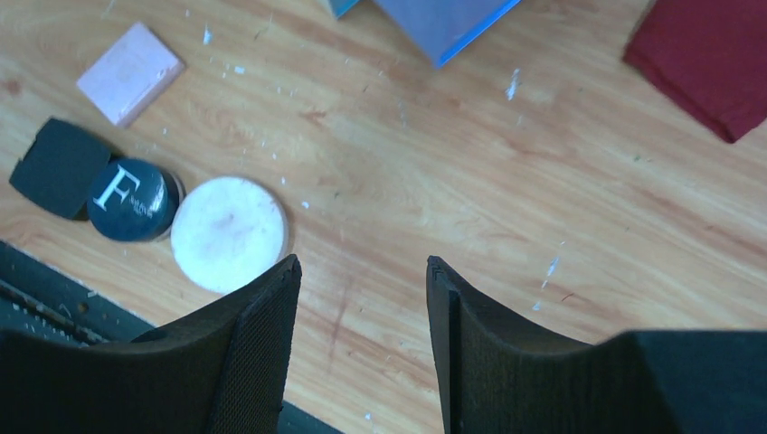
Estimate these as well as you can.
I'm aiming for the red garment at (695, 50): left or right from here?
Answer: Right.
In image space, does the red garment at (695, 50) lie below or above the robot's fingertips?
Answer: Above.
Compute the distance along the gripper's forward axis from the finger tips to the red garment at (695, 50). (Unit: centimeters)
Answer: 19.3 cm.
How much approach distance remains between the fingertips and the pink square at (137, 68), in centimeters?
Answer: 20.9 cm.
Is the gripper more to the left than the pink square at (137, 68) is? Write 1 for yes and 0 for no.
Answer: 0
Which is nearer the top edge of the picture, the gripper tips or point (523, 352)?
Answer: The gripper tips.
